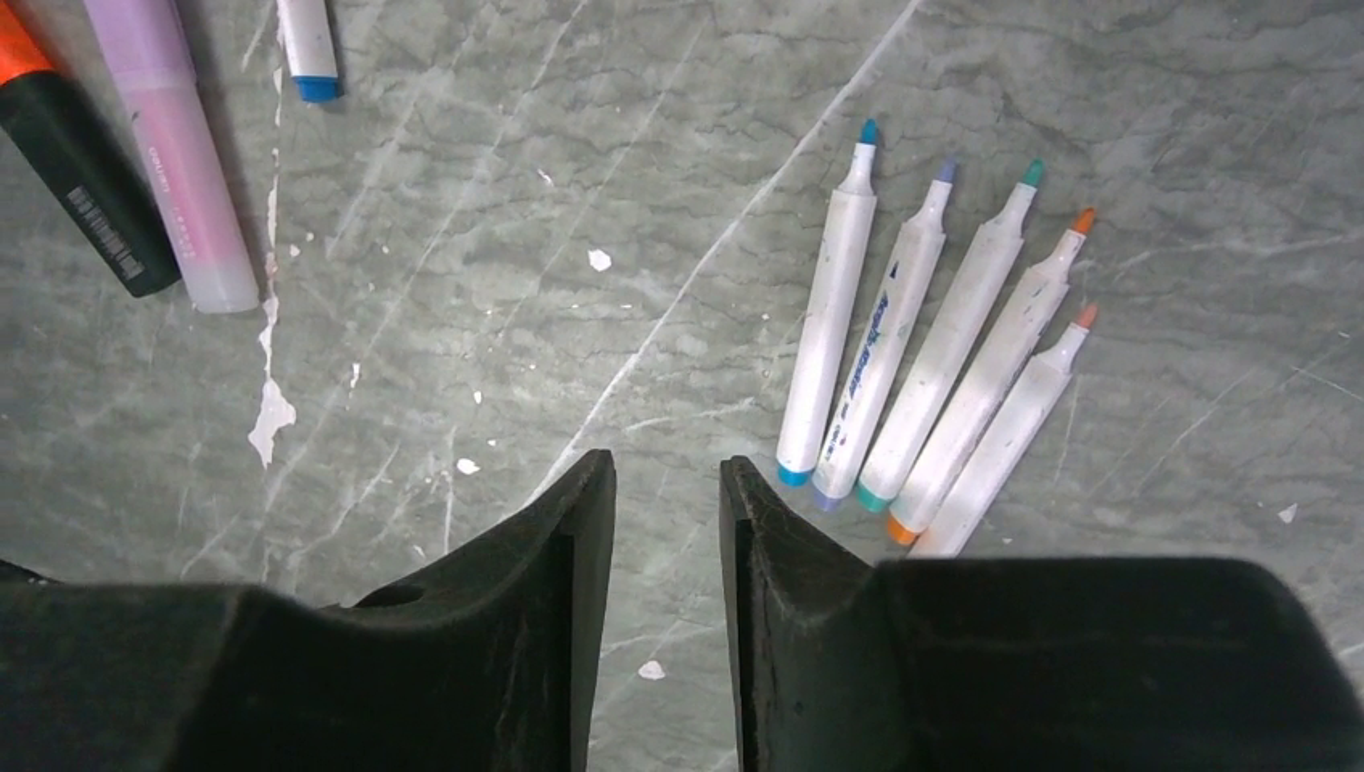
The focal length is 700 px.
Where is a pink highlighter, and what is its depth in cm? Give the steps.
Location: (168, 127)
Edge pixels: (143, 163), (211, 139)
Size in pixels = √((211 − 143)² + (163 − 139)²) = 72 px
Real size ≈ 2.3 cm
Distance = focal length × real size / size in pixels = 700 × 2.3 / 72 = 22.4 cm
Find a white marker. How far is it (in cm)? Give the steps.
Location: (996, 242)
Edge pixels: (865, 506), (1038, 159)
Size in pixels = √((1038 − 865)² + (506 − 159)²) = 388 px
Real size ≈ 11.1 cm
Distance = focal length × real size / size in pixels = 700 × 11.1 / 388 = 20.0 cm
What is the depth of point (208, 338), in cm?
26.2
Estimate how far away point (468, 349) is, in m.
0.242
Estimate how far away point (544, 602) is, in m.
0.079
